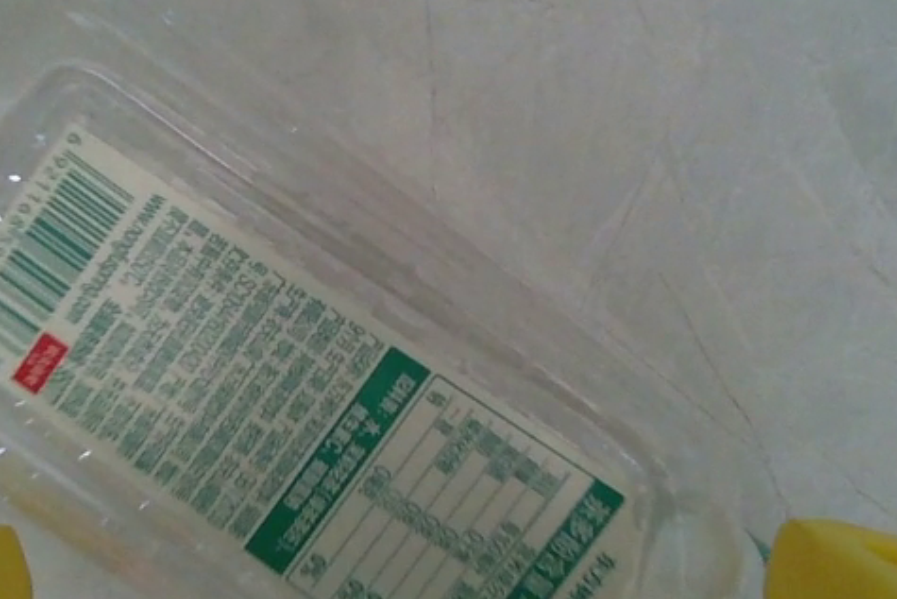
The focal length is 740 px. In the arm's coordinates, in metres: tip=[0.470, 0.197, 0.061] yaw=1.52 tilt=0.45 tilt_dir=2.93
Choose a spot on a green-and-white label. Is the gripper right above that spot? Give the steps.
Green-and-white label: pixel (301, 433)
Going straight down, the gripper lands at: (376, 469)
Offset right in the picture: about -0.013 m
Offset up in the picture: about 0.007 m
Picture right, in the arm's axes = (cos(yaw), sin(yaw)) = (cos(1.52), sin(1.52)) = (0.051, 0.999)
Picture up, in the arm's axes = (-sin(yaw), cos(yaw)) = (-0.999, 0.051)
Move = offset right * picture right + offset up * picture up = -0.013 * (0.051, 0.999) + 0.007 * (-0.999, 0.051) = (-0.008, -0.013) m
Target = tip + move = (0.470, 0.197) + (-0.008, -0.013) = (0.462, 0.184) m
Distance to move = sqrt((-0.008)^2 + (-0.013)^2) = 0.015 m
Lined up (within 0.02 m)? 0.015 < 0.02, so yes
